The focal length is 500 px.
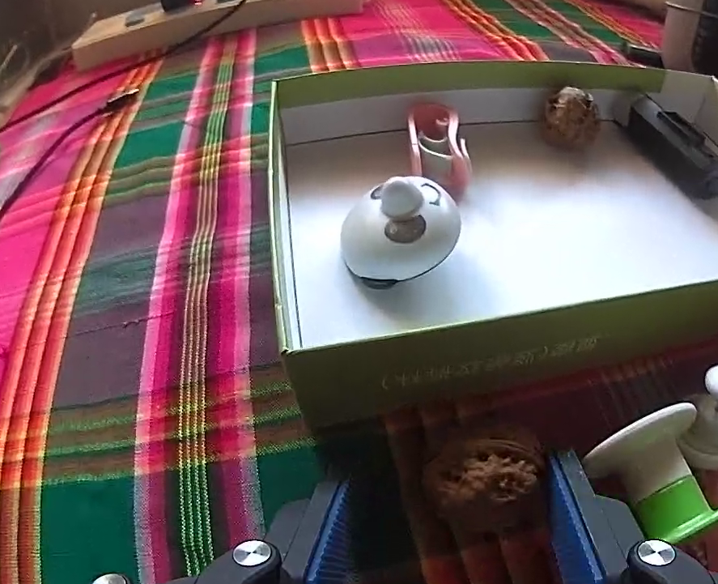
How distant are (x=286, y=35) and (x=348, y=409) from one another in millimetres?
311

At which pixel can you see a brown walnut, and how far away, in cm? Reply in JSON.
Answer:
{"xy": [487, 481], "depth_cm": 10.2}

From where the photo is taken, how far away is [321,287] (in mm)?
165

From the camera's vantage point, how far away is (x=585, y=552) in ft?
0.229

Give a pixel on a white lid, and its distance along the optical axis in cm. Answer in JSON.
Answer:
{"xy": [400, 230], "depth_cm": 15.5}

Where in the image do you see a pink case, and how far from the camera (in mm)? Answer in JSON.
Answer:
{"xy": [439, 149], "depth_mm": 198}

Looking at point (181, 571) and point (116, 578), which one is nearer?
point (116, 578)

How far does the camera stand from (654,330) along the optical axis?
0.407 ft

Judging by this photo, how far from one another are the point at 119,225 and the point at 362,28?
0.237 metres

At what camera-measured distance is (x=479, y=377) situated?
126 millimetres

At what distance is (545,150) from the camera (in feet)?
0.702

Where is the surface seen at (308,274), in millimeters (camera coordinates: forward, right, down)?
(169, -17, -6)

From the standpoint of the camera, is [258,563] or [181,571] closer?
[258,563]

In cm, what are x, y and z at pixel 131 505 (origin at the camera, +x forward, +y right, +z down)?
(12.3, -6.7, 5.8)

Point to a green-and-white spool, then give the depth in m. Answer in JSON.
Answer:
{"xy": [661, 477], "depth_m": 0.092}

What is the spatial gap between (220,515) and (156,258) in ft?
0.347

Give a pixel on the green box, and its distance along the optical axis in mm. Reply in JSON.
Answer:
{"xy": [532, 347], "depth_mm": 119}

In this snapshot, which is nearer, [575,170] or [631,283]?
[631,283]

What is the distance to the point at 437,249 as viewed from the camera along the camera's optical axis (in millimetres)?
151

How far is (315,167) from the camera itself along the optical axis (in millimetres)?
212

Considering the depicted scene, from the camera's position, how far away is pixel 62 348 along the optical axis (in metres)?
0.161

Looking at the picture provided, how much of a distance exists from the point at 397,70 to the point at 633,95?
0.126 m
